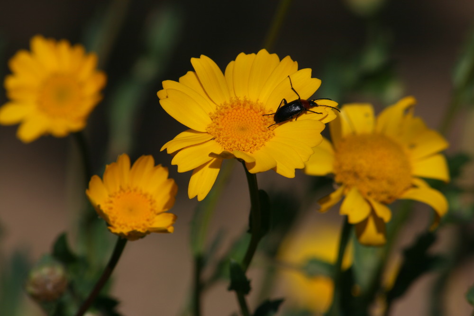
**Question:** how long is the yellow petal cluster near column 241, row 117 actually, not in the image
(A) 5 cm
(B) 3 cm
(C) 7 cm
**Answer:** (B) 3 cm

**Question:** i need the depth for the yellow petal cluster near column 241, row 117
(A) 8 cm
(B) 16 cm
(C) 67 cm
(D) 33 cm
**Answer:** (B) 16 cm

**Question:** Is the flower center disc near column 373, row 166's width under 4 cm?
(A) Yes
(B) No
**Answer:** (A) Yes

